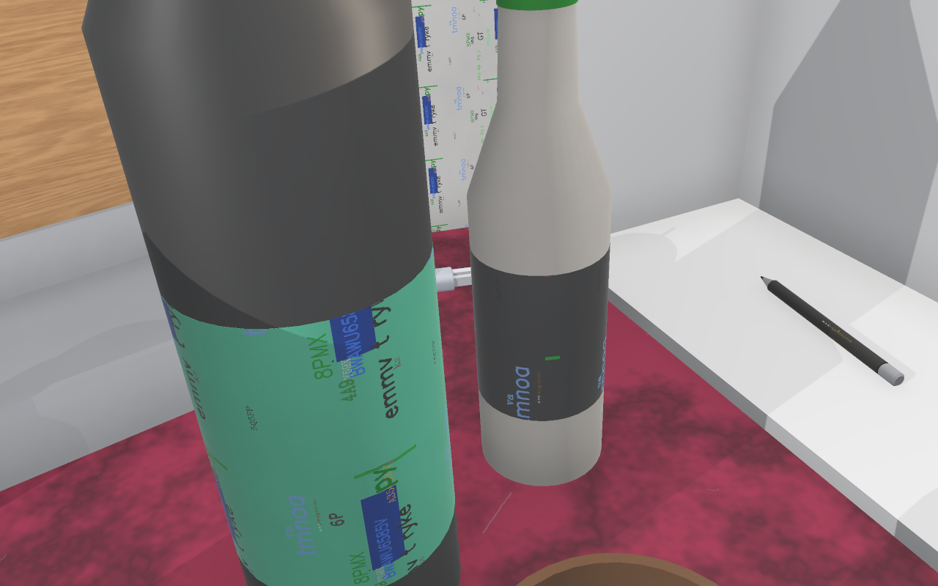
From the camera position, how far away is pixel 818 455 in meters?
0.373

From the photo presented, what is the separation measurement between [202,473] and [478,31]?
332mm

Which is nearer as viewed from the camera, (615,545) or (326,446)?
(326,446)

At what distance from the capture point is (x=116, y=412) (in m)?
0.416

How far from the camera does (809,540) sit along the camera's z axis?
344 mm

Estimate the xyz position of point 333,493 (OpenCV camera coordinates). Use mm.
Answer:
(-44, 64, 258)

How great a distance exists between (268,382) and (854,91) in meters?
0.418

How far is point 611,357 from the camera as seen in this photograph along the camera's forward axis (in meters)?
0.463

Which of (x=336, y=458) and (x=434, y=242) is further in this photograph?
(x=434, y=242)

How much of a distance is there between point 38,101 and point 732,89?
1.675 ft

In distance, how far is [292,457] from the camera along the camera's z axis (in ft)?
0.817

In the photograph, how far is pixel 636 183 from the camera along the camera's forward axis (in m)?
0.563

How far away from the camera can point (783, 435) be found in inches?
15.46

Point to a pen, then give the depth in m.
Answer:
(835, 332), 0.445 m

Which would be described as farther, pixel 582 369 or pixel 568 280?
pixel 582 369

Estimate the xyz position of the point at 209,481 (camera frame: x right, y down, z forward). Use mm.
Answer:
(-128, 93, 394)

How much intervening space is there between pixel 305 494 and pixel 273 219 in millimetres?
97

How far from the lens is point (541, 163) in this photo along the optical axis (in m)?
0.303
